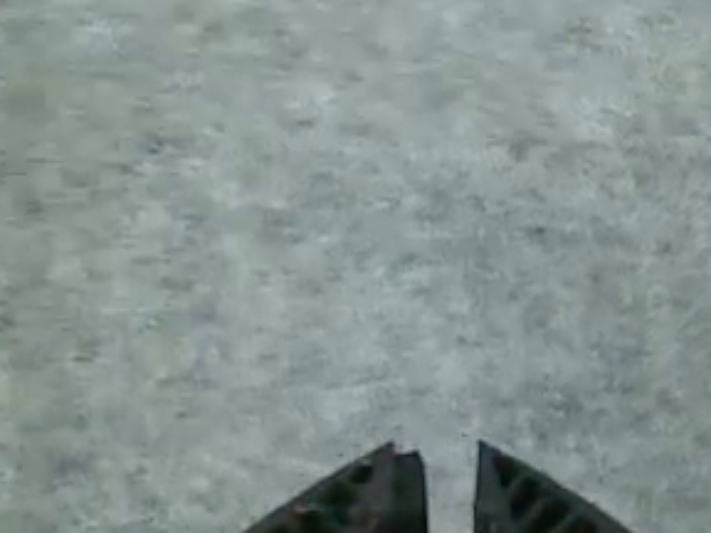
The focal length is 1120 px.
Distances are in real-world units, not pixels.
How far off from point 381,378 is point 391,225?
0.101 feet

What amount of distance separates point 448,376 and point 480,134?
51 millimetres

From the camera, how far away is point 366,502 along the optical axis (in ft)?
0.400

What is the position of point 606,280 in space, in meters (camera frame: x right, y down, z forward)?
(0.051, 0.003, 0.223)

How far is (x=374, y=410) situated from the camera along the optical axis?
0.216 m

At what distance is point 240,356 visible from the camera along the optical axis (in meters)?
0.220

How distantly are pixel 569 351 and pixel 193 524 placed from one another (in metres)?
0.079

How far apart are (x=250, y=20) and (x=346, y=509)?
5.64 inches

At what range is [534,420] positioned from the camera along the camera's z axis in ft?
0.704

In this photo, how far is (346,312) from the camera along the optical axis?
0.729 ft

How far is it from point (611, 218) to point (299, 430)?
0.076 meters

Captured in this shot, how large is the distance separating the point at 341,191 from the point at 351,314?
0.082ft

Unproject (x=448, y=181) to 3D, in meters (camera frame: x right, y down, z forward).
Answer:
(0.019, -0.017, 0.227)

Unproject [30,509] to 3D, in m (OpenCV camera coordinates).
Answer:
(-0.059, 0.045, 0.214)

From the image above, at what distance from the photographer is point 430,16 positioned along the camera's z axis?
0.788ft

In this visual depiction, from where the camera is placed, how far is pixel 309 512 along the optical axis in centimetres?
11.9

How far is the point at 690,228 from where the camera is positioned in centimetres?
22.6

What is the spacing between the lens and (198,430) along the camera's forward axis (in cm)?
21.7
